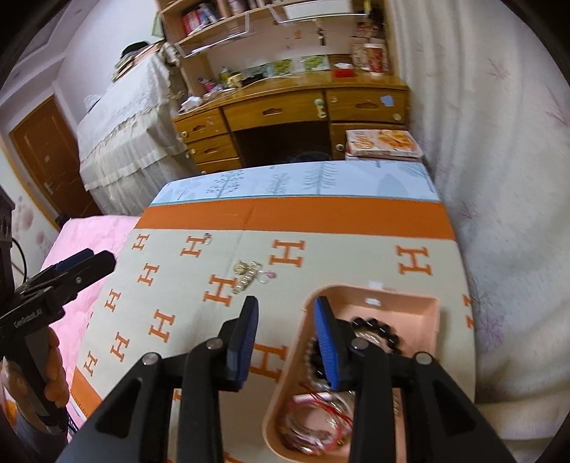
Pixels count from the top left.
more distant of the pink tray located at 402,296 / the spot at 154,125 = spot at 154,125
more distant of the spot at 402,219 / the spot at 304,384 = spot at 402,219
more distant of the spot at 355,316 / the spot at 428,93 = spot at 428,93
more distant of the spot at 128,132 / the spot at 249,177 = spot at 128,132
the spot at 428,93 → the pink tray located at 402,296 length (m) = 0.74
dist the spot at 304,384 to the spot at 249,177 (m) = 0.41
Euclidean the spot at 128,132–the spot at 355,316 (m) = 1.58
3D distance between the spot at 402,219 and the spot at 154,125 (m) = 1.34
